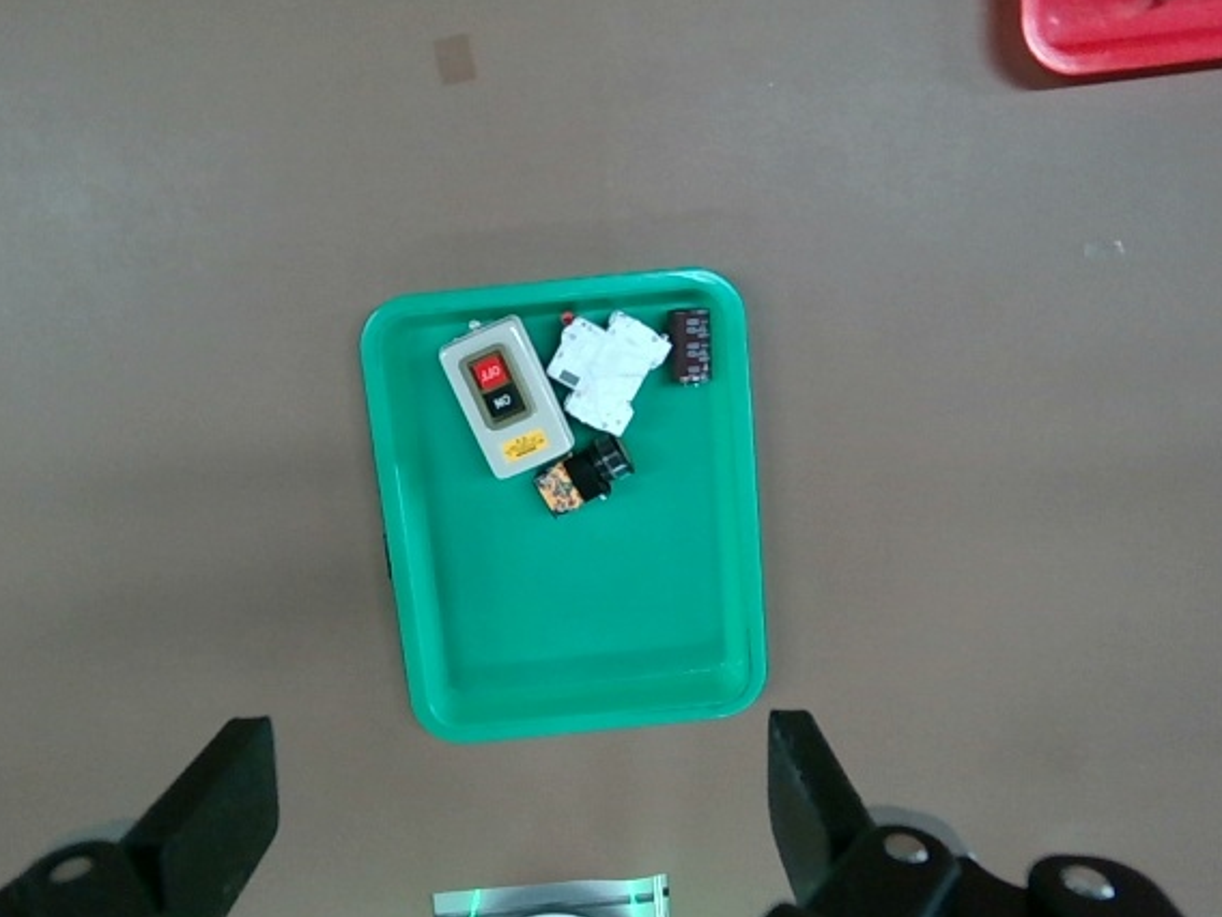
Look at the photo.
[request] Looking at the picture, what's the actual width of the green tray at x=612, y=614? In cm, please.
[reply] Approx. 26.6cm
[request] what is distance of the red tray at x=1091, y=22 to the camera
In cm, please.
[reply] Approx. 55.2cm
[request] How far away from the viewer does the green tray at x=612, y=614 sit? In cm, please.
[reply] Approx. 62.8cm
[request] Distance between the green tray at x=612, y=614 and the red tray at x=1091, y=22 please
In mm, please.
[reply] Approx. 526mm
